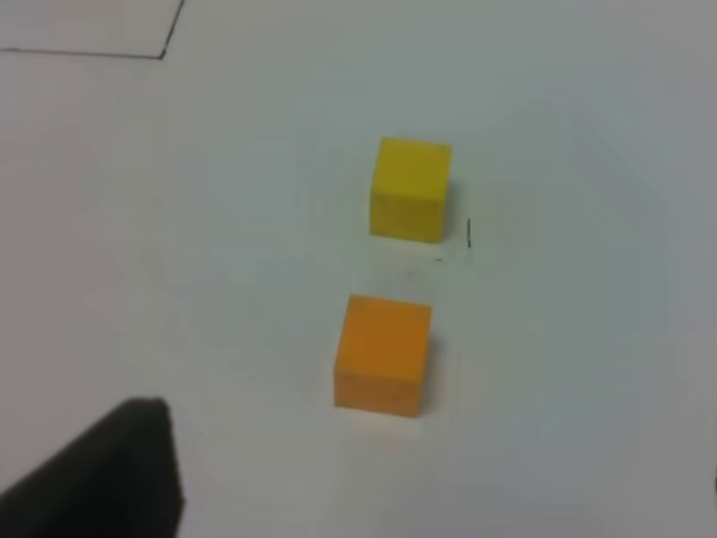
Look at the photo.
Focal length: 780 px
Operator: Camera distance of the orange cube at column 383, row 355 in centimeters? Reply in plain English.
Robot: The camera's distance to the orange cube at column 383, row 355 comes out to 36.3cm.
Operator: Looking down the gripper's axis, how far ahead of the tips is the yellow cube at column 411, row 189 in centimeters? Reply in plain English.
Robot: Depth-wise, along the approach, the yellow cube at column 411, row 189 lies in front of the fingers by 29.9cm.
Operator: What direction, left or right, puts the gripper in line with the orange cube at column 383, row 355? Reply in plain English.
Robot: With respect to the fingers, the orange cube at column 383, row 355 is located on the left.
